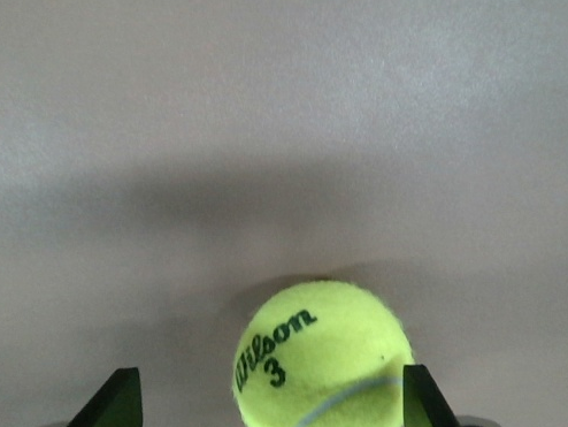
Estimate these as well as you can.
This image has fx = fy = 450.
Q1. Estimate the camera's range to the ball at pixel (322, 375).
a) 5.8 inches
b) 3.4 inches
c) 2.0 inches
A1. a)

Q2. What's the depth to the spot at (164, 305)?
a) 4.1 inches
b) 8.0 inches
c) 2.1 inches
A2. b)

Q3. Depth reading at the spot at (239, 1)?
a) 3.8 inches
b) 7.0 inches
c) 1.1 inches
d) 2.0 inches
A3. b)

